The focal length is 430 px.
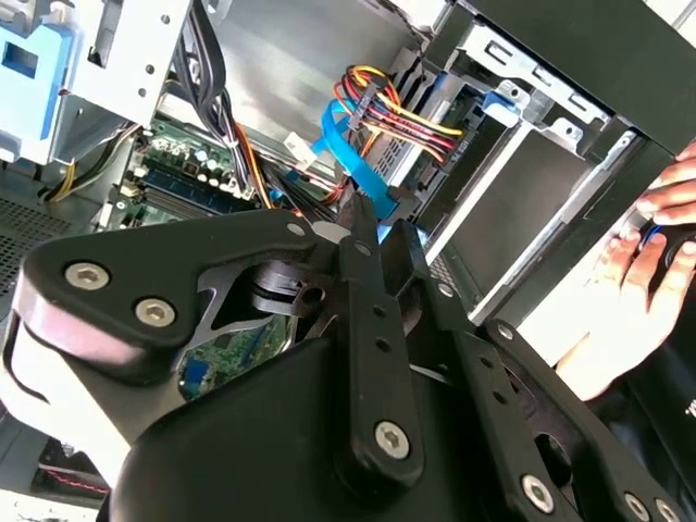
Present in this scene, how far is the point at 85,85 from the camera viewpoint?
171mm

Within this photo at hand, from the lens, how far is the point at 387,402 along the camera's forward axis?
7.2cm

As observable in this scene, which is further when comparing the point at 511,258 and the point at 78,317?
the point at 511,258

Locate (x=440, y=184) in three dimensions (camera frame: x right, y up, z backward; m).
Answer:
(0.048, 0.037, -0.221)

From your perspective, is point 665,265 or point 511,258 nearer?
point 511,258

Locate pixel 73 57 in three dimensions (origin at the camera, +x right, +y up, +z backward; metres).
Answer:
(-0.106, 0.078, -0.165)

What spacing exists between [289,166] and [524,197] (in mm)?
161

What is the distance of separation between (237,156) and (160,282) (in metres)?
0.220

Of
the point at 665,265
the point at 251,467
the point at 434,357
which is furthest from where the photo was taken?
the point at 665,265

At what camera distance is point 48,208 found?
1.060 feet

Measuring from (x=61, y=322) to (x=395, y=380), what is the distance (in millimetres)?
56

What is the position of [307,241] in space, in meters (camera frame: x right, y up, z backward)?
(-0.010, 0.004, -0.112)

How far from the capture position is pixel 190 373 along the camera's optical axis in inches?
17.31

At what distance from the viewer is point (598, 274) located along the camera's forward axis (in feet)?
1.448

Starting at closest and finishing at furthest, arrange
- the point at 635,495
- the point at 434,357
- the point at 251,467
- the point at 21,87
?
the point at 251,467 → the point at 635,495 → the point at 434,357 → the point at 21,87

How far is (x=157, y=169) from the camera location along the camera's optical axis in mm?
330

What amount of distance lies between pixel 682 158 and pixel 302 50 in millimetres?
349

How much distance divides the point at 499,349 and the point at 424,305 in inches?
0.90

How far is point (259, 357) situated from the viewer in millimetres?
394

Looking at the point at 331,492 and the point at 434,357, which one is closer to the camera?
the point at 331,492

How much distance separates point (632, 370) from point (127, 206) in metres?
0.689

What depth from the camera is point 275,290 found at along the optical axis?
112 mm

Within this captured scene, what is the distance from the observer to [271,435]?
0.065 metres
